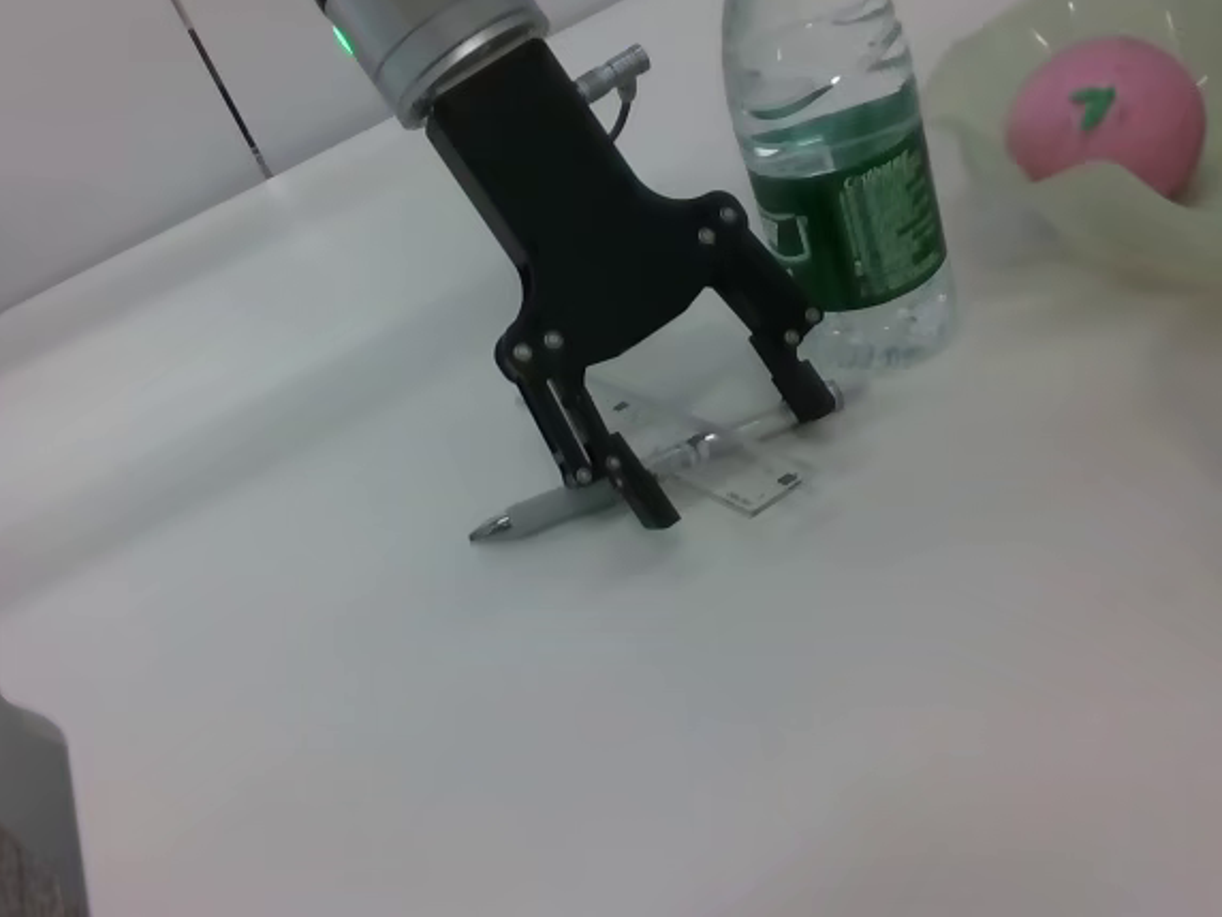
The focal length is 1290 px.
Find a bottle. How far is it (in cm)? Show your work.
Pixel: (836, 144)
Edges: (737, 148), (920, 115)
Size in the image = √((920 - 737)² + (148 - 115)²) = 186 px
Real size ≈ 5.8 cm
Depth = focal length × real size / size in the image = 1290 × 5.8 / 186 = 40.2 cm
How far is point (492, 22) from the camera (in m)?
0.36
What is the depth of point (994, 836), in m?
0.30
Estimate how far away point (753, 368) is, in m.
0.49
